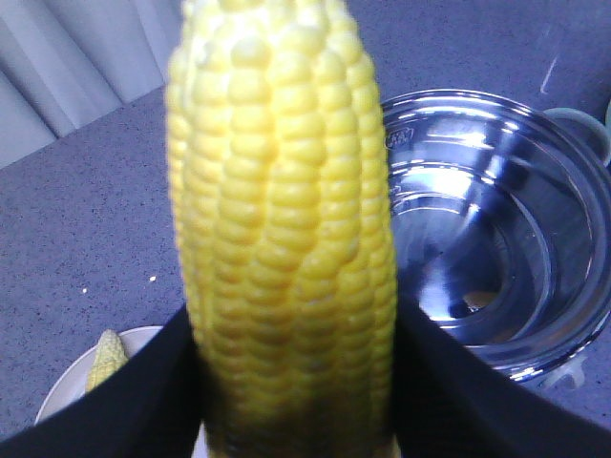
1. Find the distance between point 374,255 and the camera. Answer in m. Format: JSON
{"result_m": 0.087}
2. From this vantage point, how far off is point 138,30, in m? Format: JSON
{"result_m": 0.567}
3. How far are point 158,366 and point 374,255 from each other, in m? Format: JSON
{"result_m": 0.044}
